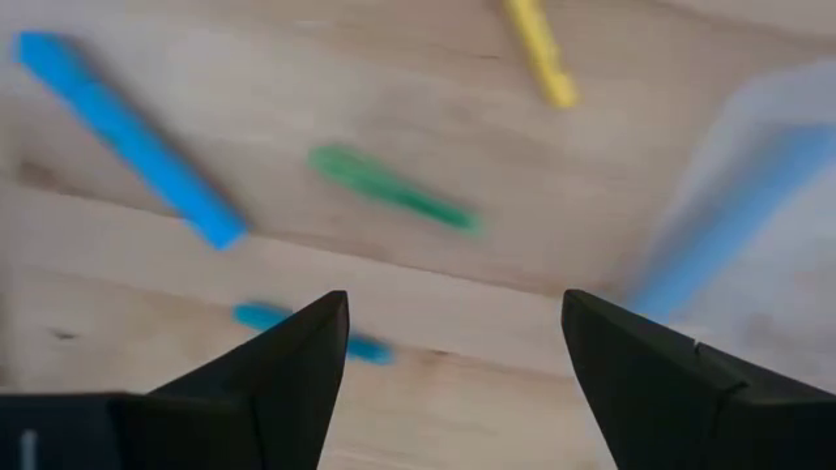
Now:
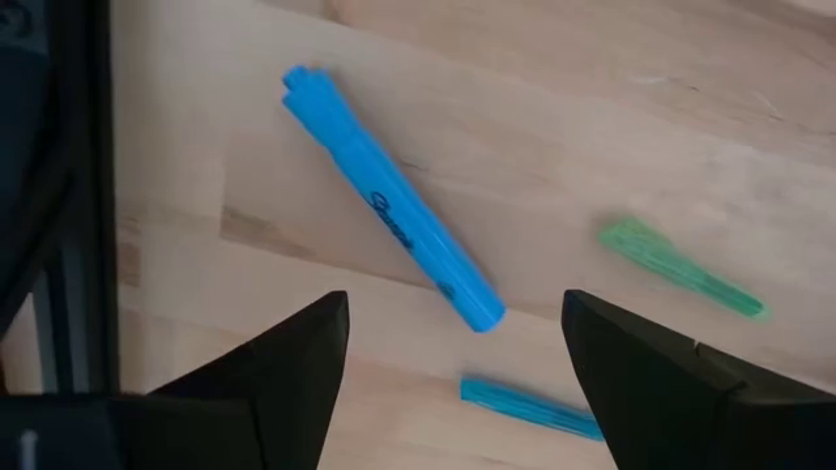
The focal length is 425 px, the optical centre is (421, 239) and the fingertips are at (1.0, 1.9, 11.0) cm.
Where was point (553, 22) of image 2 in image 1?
out of view
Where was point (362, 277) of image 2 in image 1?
[132, 212]
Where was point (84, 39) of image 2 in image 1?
out of view
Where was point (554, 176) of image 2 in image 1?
[265, 113]
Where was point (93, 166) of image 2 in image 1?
out of view
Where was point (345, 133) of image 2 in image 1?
[78, 83]
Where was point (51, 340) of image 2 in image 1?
out of view
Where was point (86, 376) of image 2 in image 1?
out of view
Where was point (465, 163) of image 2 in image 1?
[192, 107]
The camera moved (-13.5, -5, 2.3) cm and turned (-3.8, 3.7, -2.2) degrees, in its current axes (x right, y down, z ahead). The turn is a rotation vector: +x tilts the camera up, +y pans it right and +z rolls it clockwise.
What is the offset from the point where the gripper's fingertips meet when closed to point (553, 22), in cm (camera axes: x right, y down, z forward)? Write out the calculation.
Same point in image 1: out of view, so can't triangulate
Depth ≈ 14.2 cm
Right of the camera = (x − centre x) × depth / focal length = (553 − 421) × 14.2 / 425 = 4.4 cm
Down from the camera = (y − centre y) × depth / focal length = (22 − 239) × 14.2 / 425 = -7.3 cm
From the fingertips = (right, down, depth) − fingertips = (4.4, -7.3, 14.2) − (1.0, 1.9, 11.0) = (3.4, -9.2, 3.2) cm
Would closing now pinch that exact spot? no
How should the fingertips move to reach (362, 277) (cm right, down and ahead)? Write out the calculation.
Same point in image 1: (132, 212)
Lens distortion: small
With the camera's turn undone = (132, 212) rotated by (3.8, -3.7, 2.2) degrees = (89, 169)
Parallax in x = 89 − 362 = -273 px
Pixels from centre = 89 − 421 = -332 px
Depth = (focal length × move right − pixels from centre × move ahead) / parallax = (425 × (-13.5) − (-332) × 2.3) / (-273) = (-5737.5 − (-763.6)) / (-273) = -4973.9 / (-273) = 18.2 cm
Right of the camera = (x − centre x) × depth / focal length = (362 − 421) × 18.2 / 425 = -2.5 cm
Down from the camera = (y − centre y) × depth / focal length = (277 − 239) × 18.2 / 425 = 1.6 cm
From the fingertips = (right, down, depth) − fingertips = (-2.5, 1.6, 18.2) − (1.0, 1.9, 11.0) = (-3.5, -0.3, 7.2) cm
Would closing now pinch that exact spot? no
